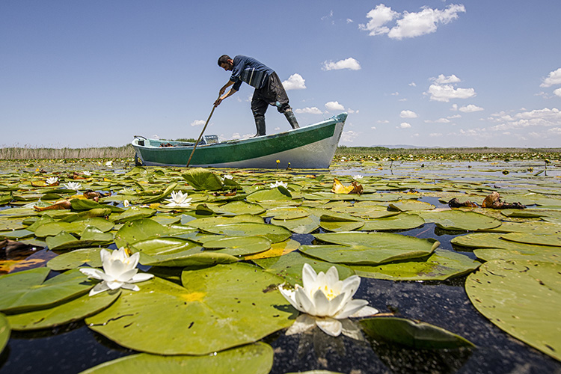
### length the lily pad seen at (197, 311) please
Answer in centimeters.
That's around 24.1 cm.

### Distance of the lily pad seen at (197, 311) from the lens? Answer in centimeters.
It's about 40.0 cm away.

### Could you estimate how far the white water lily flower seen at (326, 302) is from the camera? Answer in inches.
Approximately 15.1 in.

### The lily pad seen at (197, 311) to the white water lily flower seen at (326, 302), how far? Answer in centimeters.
About 15.8 cm, straight-line.

